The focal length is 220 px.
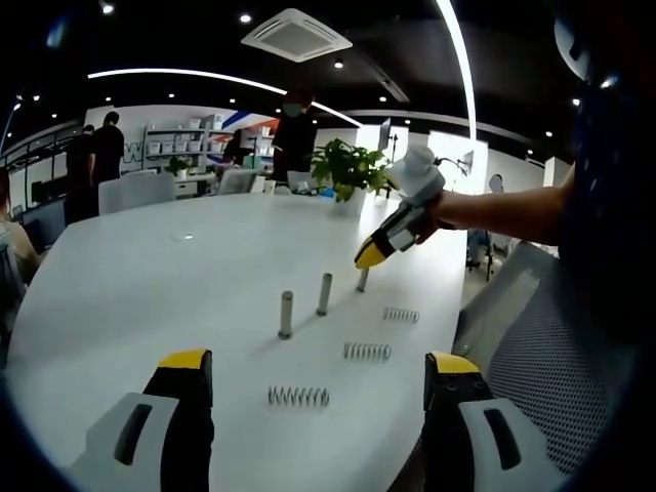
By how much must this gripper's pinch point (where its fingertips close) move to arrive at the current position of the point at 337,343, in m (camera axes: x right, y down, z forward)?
(0.012, 0.046, 0.121)

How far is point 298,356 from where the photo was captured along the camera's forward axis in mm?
212

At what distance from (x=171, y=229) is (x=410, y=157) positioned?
627mm

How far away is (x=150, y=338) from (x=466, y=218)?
438 mm

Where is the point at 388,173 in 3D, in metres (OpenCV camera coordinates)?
(0.092, -0.113, 0.282)

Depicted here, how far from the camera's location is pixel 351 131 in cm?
542.6

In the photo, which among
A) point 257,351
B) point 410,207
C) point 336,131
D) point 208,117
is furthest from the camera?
point 336,131

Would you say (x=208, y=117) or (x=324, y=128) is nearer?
(x=208, y=117)

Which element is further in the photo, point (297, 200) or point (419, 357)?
point (297, 200)

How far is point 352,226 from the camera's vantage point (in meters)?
0.775

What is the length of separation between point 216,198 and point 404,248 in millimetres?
1069

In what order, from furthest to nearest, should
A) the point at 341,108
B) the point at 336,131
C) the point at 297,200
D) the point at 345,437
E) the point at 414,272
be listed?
the point at 336,131 > the point at 341,108 > the point at 297,200 > the point at 414,272 > the point at 345,437

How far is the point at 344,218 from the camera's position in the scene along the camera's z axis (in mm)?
877

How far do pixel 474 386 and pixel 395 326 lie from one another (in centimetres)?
22.2

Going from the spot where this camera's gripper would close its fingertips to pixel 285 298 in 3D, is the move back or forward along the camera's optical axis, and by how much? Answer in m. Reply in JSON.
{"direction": "forward", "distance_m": 0.097}

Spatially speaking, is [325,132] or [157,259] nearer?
[157,259]

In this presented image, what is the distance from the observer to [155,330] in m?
0.190

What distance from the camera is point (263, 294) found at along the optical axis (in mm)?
311

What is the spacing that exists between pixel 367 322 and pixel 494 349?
7.03 inches

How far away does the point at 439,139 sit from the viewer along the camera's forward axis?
4.179 m

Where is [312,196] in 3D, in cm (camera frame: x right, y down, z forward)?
(-7.9, -38.0, 140.0)

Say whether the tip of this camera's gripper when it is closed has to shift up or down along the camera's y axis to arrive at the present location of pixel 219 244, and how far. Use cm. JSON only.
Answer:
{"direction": "up", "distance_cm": 8.0}

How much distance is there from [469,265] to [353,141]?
453.7 centimetres

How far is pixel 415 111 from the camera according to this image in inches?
153.51

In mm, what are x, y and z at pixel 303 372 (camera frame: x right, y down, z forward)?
(-20, 117, 191)

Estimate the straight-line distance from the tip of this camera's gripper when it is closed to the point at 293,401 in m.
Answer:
0.088

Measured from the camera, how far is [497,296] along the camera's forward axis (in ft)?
0.819
